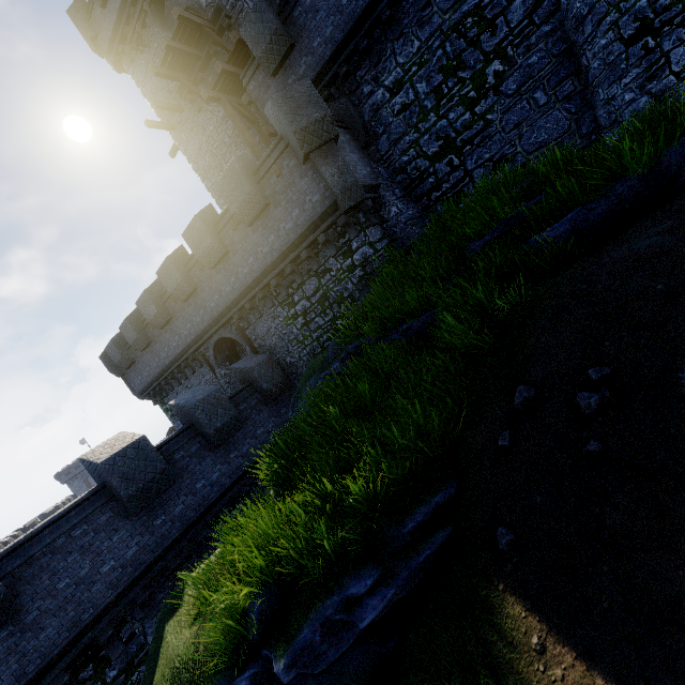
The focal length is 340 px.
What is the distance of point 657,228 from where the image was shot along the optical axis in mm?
5246

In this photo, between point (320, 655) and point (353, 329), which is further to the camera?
point (353, 329)

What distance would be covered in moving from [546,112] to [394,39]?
17.9ft

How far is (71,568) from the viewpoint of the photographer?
27.9 feet

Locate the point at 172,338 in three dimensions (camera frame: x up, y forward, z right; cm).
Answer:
(20, 1847, -915)

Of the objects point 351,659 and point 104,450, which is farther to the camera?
point 104,450

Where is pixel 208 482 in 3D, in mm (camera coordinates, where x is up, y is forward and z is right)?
(-4725, 11586, -4544)

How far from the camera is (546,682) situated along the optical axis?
315 cm

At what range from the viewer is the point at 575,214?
6.38m

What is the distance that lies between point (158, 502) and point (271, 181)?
11.0m

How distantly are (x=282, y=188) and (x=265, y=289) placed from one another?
14.0 feet

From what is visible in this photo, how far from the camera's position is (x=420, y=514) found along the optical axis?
4.88 meters

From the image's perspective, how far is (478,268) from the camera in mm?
7414

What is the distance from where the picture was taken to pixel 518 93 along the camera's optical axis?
10445 millimetres

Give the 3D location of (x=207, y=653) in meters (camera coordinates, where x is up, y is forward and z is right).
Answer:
(-4.29, 4.73, -1.87)

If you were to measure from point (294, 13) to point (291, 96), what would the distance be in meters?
4.63

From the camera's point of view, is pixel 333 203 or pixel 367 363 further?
pixel 333 203

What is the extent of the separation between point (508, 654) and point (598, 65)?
12635mm

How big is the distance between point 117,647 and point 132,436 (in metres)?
5.24

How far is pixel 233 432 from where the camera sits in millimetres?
12633

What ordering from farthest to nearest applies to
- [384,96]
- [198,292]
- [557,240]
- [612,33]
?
[198,292] > [384,96] > [612,33] > [557,240]

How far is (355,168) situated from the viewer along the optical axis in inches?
456

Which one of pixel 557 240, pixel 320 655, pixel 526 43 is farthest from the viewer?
pixel 526 43
